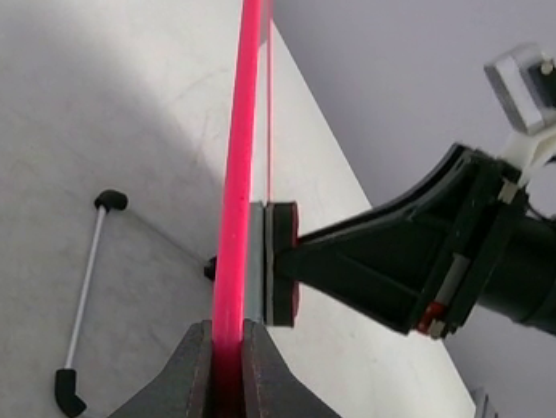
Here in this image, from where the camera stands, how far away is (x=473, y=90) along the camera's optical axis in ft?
2.716

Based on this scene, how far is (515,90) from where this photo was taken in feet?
1.055

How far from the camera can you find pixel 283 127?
28.52 inches

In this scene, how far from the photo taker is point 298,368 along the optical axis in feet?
1.697

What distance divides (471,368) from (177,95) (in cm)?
60.7

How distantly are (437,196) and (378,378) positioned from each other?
36.7 centimetres

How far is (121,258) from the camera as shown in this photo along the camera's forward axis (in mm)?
398

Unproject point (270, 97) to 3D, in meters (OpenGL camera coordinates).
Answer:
(-0.009, 0.125, -0.730)

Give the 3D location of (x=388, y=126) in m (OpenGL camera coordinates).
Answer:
(0.147, 0.110, -0.876)

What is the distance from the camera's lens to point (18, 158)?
1.190 ft

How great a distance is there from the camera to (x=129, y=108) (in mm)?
484

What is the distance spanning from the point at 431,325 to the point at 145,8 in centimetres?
39.8

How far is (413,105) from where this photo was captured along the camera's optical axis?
85.8cm

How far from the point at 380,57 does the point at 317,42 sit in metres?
0.089

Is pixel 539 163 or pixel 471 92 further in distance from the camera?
pixel 471 92

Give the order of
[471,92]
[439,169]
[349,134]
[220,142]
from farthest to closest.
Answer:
[349,134]
[471,92]
[220,142]
[439,169]

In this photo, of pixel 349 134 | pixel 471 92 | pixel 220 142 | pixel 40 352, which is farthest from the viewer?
pixel 349 134

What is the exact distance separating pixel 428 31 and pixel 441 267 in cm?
57.3

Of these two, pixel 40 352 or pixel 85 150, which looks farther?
pixel 85 150

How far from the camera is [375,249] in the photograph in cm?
34.1

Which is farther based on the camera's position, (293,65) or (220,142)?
(293,65)

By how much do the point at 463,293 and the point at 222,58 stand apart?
42.8 centimetres

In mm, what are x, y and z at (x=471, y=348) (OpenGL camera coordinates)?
(276, -199, -905)
